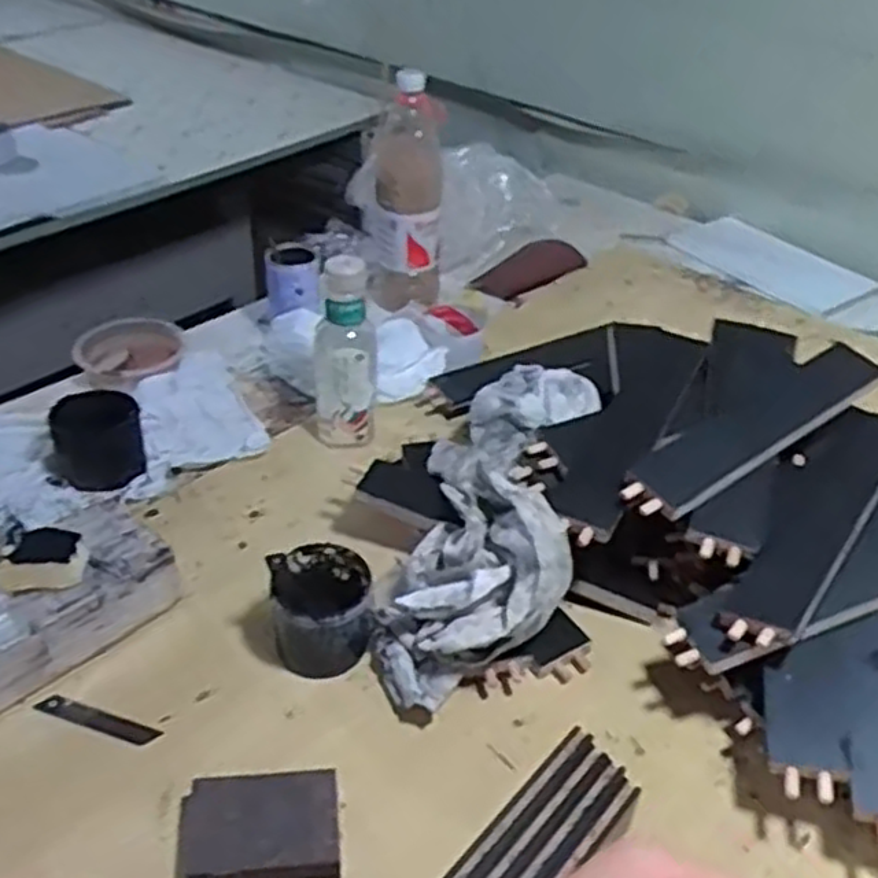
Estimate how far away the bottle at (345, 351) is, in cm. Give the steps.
Opposite edges: (345, 254), (345, 447)
Real size: about 18.9 cm
Size in the image = 447 - 254 = 193 px
Focal length: about 920 px
Distance from the camera = focal length * real size / size in the image = 920 * 18.9 / 193 = 90.1 cm
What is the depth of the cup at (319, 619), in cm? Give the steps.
Opposite edges: (318, 542), (318, 679)
Real size: about 10.8 cm
Size in the image = 679 - 542 = 137 px
Distance from the camera = focal length * real size / size in the image = 920 * 10.8 / 137 = 72.5 cm
